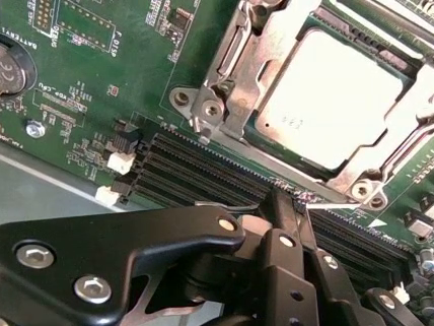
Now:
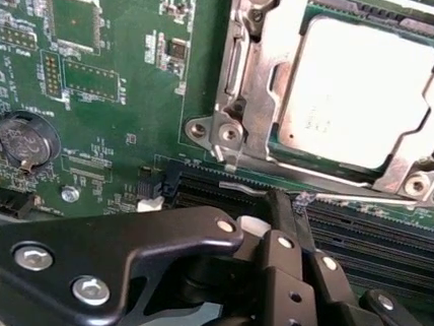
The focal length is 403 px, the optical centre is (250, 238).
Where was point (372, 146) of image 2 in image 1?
[334, 150]
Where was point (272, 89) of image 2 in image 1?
[260, 80]
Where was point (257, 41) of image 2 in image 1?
[257, 34]
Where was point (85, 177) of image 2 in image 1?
[55, 116]
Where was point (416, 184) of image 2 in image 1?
[361, 189]
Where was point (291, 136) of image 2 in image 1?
[267, 125]
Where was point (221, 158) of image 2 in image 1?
[198, 129]
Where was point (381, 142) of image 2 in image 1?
[342, 149]
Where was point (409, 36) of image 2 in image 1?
[384, 65]
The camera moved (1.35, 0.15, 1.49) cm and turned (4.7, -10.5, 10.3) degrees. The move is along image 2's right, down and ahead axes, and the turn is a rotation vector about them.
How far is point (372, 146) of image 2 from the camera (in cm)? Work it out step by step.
Match in image 1: (334, 150)
Lens distortion: small
Corrected for the turn = (334, 150) rotated by (-4.7, 10.5, -10.3) degrees = (397, 159)
Parallax in x = 397 - 372 = 25 px
Pixels from centre = 397 - 250 = 147 px
Depth = (focal length · move right - pixels from centre · move ahead) / parallax = (403 · 1.35 - 147 · 1.49) / 25 = (544.05 - 219.03) / 25 = 325.02 / 25 = 13.0 cm
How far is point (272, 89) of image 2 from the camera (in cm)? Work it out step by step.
Match in image 1: (260, 80)
Lens distortion: small
Corrected for the turn = (260, 80) rotated by (-4.7, 10.5, -10.3) degrees = (308, 109)
Parallax in x = 308 - 272 = 36 px
Pixels from centre = 308 - 250 = 58 px
Depth = (focal length · move right - pixels from centre · move ahead) / parallax = (403 · 1.35 - 58 · 1.49) / 36 = (544.05 - 86.42) / 36 = 457.63 / 36 = 12.7 cm
